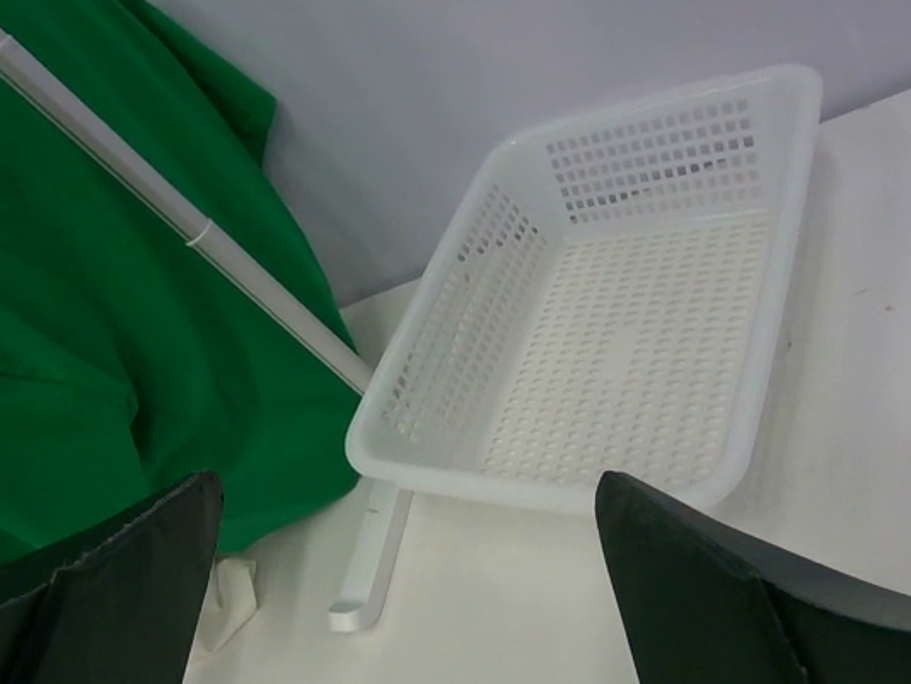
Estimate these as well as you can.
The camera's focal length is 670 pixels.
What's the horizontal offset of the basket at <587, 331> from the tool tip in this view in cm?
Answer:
14.4 cm to the right
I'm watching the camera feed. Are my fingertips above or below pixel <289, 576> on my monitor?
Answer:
Above
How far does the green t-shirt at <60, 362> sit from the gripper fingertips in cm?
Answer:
About 32.3 cm
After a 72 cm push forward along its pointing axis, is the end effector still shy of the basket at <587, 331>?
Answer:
No
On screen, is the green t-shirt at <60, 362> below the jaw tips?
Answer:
No
